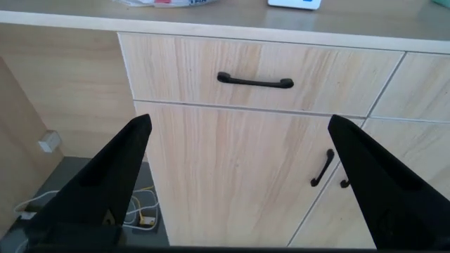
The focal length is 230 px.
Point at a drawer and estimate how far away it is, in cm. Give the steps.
Position in the image: (339, 76)
Edges: (126, 65), (384, 83)
Size in the image = √((384 - 126)² + (83 - 65)²) = 259 px
Real size ≈ 43.6 cm
Distance = focal length × real size / size in the image = 230 × 43.6 / 259 = 38.7 cm
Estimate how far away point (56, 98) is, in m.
1.069
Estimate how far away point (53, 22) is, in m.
0.351
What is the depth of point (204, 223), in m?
0.766
